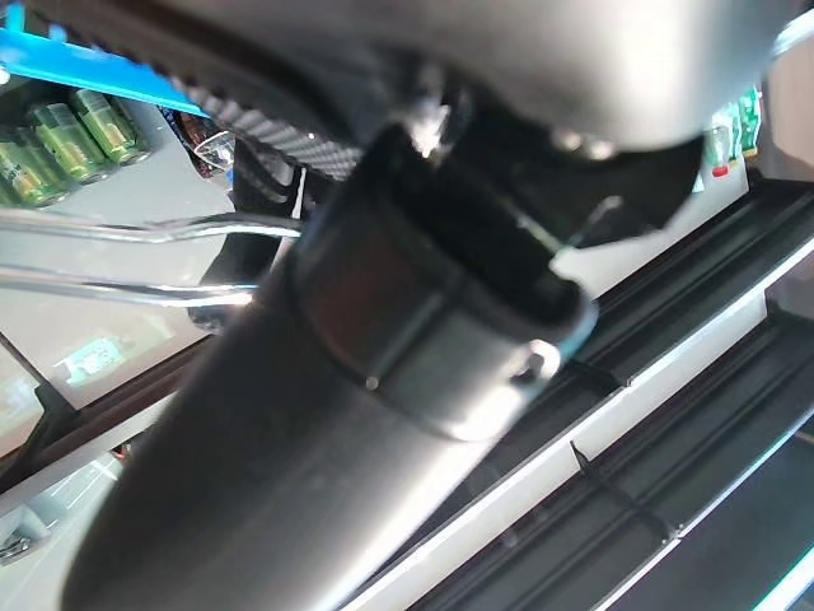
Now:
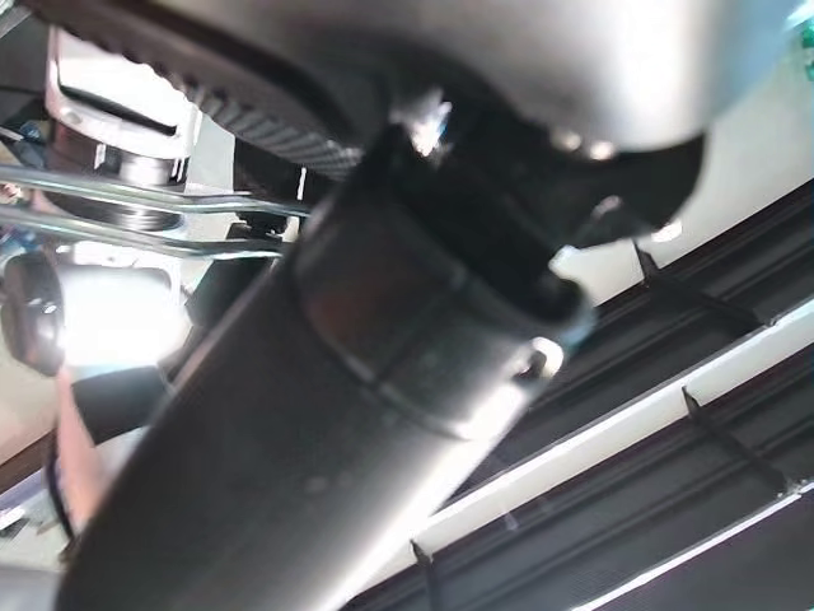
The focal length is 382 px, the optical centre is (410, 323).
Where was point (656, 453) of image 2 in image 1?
[557, 512]
